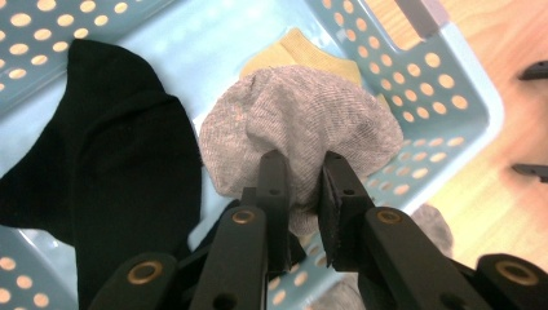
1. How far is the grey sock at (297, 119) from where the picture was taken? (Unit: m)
roughly 0.097 m
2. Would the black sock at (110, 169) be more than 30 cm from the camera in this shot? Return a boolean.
false
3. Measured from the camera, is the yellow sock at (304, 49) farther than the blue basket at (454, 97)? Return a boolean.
true
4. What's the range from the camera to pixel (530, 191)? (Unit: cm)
roughly 25.3 cm
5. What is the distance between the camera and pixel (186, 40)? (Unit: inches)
roughly 8.2 in
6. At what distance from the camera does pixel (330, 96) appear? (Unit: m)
roughly 0.100 m
